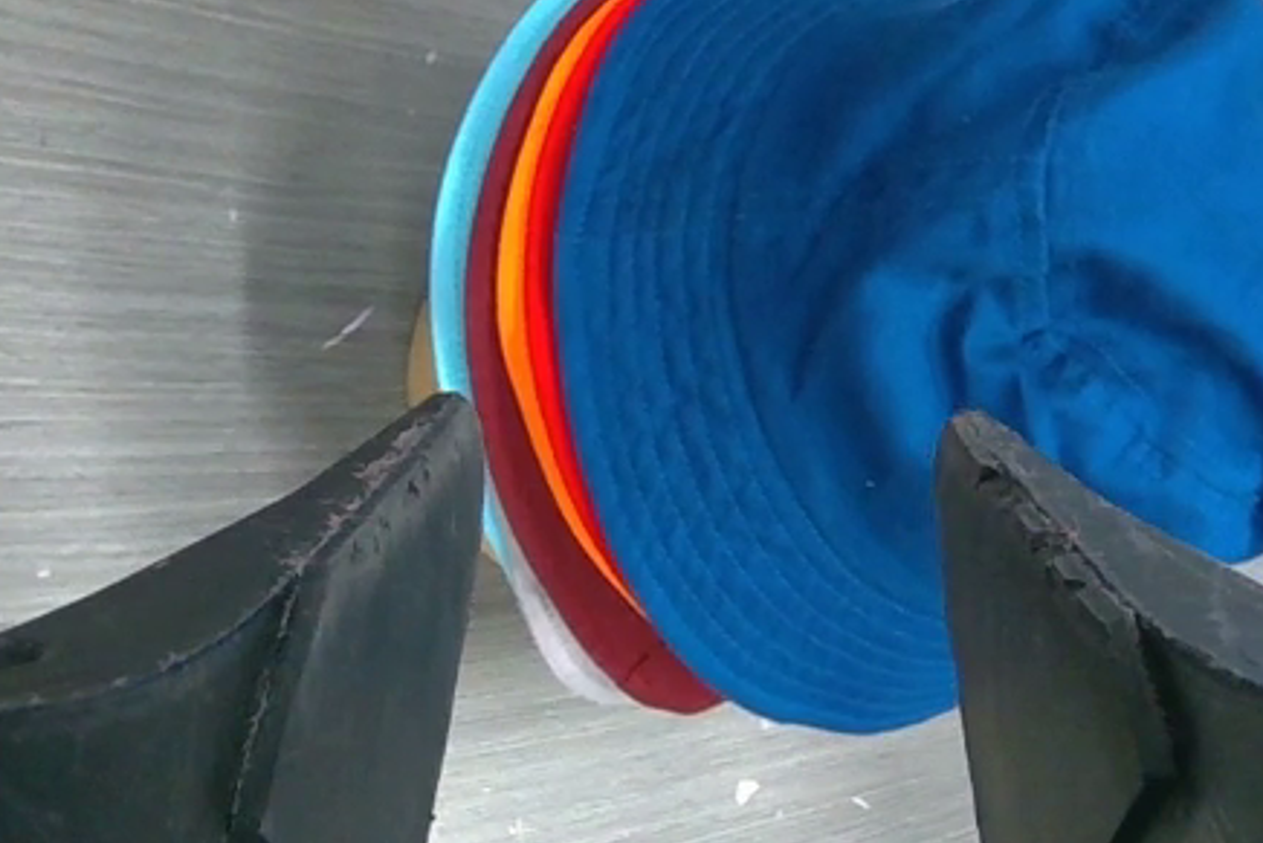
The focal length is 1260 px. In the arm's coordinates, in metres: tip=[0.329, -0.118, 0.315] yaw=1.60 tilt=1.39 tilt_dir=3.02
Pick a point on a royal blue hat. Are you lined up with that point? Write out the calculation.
Royal blue hat: pixel (942, 305)
Spot straight below the gripper: (61, 705)
Error right in the image: about 0.112 m
Error up in the image: about 0.071 m
Image right, in the arm's axes = (cos(yaw), sin(yaw)) = (cos(1.60), sin(1.60)) = (-0.029, 1.000)
Image up, in the arm's axes = (-sin(yaw), cos(yaw)) = (-1.000, -0.029)
Move = error right * image right + error up * image up = 0.112 * (-0.029, 1.000) + 0.071 * (-1.000, -0.029) = (-0.074, 0.110) m
New position = tip + move = (0.329, -0.118) + (-0.074, 0.110) = (0.255, -0.008) m
Distance to move = sqrt((-0.074)^2 + 0.110^2) = 0.133 m
Lined up (within 0.02 m)? 0.133 >= 0.02, so no
